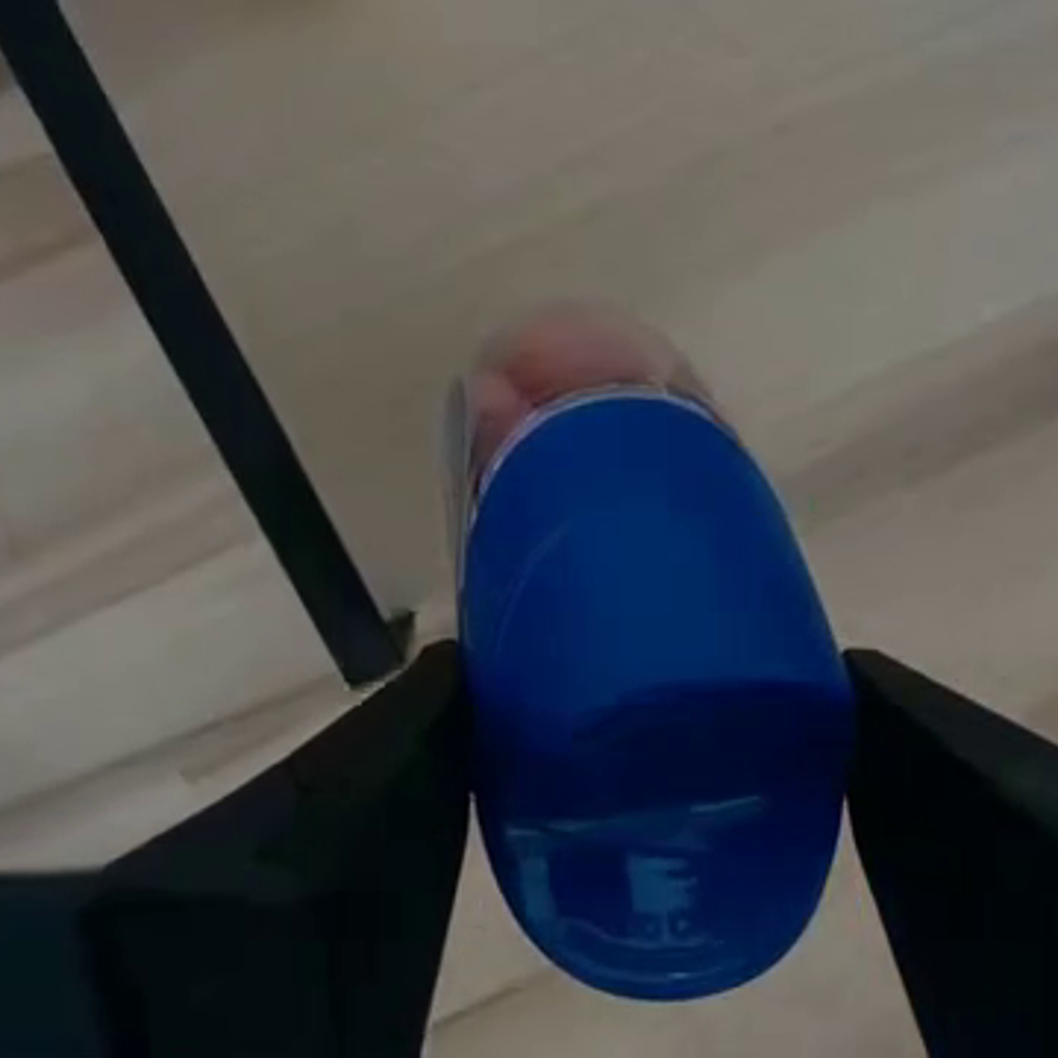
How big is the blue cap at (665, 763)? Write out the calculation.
Actual size: about 6.9 cm
Endpoints: (630, 393), (687, 996)
Size in pixels = sqrt((687 - 630)^2 + (996 - 393)^2) = 606 px
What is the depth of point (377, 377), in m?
0.190
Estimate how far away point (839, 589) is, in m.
0.369
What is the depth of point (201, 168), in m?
0.179
